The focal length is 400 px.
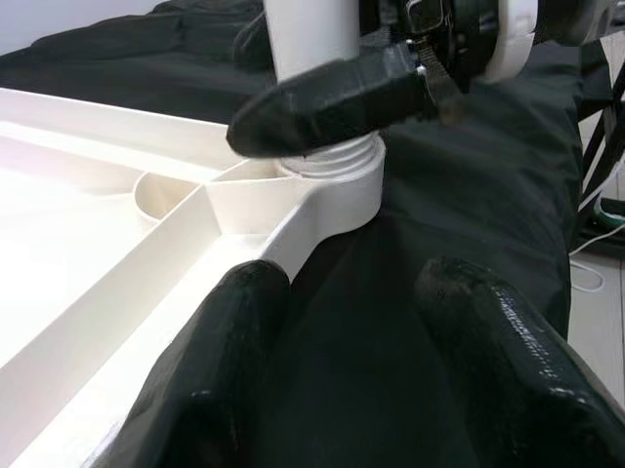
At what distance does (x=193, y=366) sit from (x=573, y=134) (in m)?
0.311

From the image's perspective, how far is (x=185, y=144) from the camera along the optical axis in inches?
9.07

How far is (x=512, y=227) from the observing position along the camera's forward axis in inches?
8.63

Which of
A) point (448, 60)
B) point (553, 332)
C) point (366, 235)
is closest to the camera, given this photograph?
point (553, 332)

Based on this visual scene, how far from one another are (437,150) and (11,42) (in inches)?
20.95

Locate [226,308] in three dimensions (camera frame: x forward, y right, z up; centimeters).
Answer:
(7.0, -1.6, -1.3)

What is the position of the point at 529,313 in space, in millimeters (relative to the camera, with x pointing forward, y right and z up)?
(68, 36, -14)

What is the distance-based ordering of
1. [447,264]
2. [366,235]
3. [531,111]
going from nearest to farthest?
[447,264], [366,235], [531,111]

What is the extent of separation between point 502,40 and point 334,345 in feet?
0.441

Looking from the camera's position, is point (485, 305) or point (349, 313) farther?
point (349, 313)

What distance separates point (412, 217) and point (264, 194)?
8.9cm

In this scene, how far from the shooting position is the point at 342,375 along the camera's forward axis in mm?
165

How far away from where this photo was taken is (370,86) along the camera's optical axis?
5.18 inches

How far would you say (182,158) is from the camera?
0.757 ft

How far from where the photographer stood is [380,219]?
0.233m

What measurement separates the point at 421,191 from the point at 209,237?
130mm

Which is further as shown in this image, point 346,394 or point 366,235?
point 366,235

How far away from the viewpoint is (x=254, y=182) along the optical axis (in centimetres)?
19.3

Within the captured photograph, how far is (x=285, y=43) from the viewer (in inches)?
6.37

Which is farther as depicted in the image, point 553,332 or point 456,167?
point 456,167

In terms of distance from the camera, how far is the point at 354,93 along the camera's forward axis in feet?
0.436

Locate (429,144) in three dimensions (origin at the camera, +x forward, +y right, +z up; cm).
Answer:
(28.2, 7.8, 6.3)

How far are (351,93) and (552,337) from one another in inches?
3.85
